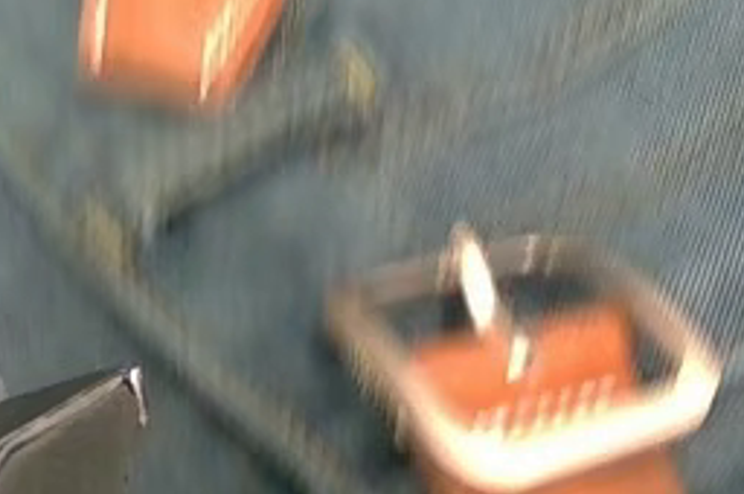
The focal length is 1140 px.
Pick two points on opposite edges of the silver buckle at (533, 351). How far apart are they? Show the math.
Real size ≈ 4.2 cm
Opposite edges: (402, 417), (655, 291)
Apparent size = √((655 - 402)² + (417 - 291)²) = 283 px
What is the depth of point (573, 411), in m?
0.15
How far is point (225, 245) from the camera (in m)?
0.19
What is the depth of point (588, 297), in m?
0.18
